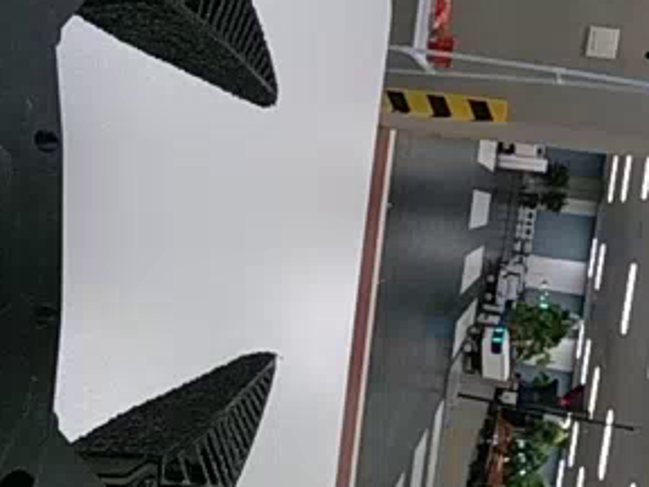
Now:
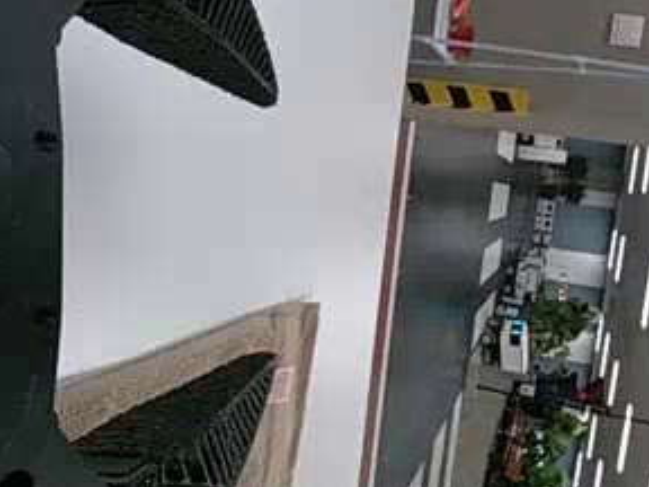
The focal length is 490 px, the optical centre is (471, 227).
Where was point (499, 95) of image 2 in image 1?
[478, 105]
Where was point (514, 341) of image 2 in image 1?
[496, 349]
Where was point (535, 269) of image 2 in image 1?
[516, 277]
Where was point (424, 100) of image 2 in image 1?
[404, 109]
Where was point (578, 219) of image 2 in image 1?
[558, 227]
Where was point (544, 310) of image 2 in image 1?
[525, 316]
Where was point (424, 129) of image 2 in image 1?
[404, 138]
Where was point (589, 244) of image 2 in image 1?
[569, 252]
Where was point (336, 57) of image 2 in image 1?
[315, 71]
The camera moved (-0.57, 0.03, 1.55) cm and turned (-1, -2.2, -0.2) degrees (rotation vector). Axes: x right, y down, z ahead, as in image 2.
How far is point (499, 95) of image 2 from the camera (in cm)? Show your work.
In image 1: (478, 105)
Lens distortion: small
Corrected for the turn = (478, 105) rotated by (1, 2.2, 0.2) degrees = (497, 96)
Shift in x = 497 - 499 = -2 px, too small to triangulate
Estimated depth ≈ 210.5 cm
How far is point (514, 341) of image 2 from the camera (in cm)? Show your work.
In image 1: (496, 349)
Lens distortion: small
Corrected for the turn = (496, 349) rotated by (1, 2.2, 0.2) degrees = (514, 340)
Shift in y = 340 - 341 = -1 px, too small to triangulate
Estimated depth ≈ 746.0 cm
